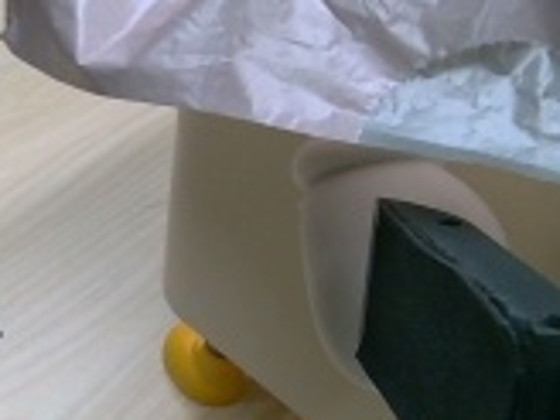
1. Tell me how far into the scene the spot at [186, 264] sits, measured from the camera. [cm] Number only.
27.9
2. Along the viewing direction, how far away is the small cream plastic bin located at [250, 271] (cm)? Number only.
25.7
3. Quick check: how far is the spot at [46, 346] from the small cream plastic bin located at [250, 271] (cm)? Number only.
15.4
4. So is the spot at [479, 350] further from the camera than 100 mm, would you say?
no
